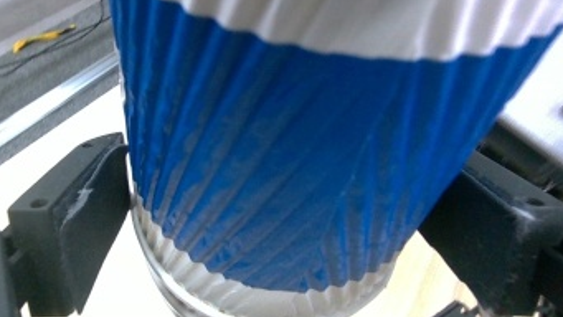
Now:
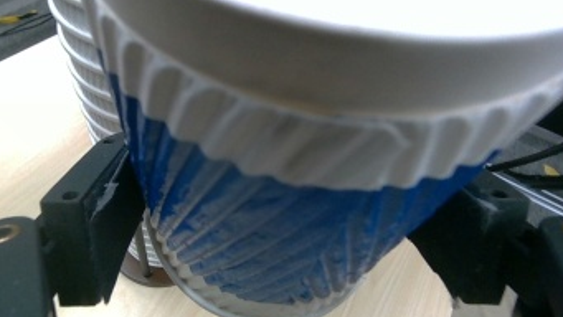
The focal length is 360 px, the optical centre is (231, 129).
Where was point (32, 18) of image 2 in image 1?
[70, 34]
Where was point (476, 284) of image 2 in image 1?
on the gripper
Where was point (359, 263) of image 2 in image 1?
on the gripper
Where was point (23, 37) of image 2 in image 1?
[64, 53]
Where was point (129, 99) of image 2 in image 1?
on the gripper
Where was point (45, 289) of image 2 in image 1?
on the gripper
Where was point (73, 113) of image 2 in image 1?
hidden
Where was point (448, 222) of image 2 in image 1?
on the gripper
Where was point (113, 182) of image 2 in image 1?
on the gripper
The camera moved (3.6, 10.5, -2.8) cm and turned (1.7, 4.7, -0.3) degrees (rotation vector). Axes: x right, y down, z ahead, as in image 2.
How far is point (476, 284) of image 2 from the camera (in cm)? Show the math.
Same point in image 1: it moves with the camera, so can't triangulate
Estimated depth ≈ 7.0 cm
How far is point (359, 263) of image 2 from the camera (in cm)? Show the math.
Same point in image 1: it moves with the camera, so can't triangulate
Estimated depth ≈ 7.4 cm
